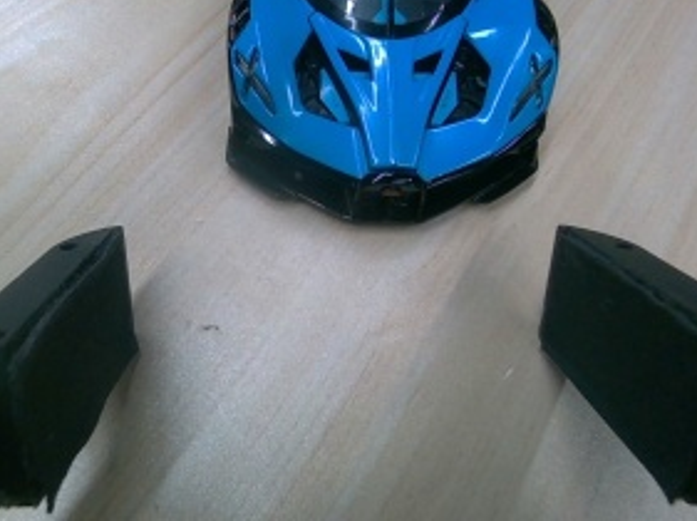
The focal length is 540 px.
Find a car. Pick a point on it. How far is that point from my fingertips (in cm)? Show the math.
Where the fingertips would meet: pixel (331, 259), depth ≈ 11.4 cm
Car: pixel (393, 33), depth ≈ 11.3 cm
Ahead = object depth − fingertip depth = 11.3 − 11.4 = -0.1 cm
Right of the fingertips ≈ 1.3 cm
Down from the fingertips ≈ -4.7 cm
Total distance = √(ahead² + right² + down²) = √((-0.1)² + 1.3² + (-4.7)²) = 4.9 cm
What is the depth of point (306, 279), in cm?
10.9
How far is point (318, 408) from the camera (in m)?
0.097
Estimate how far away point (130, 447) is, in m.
0.094
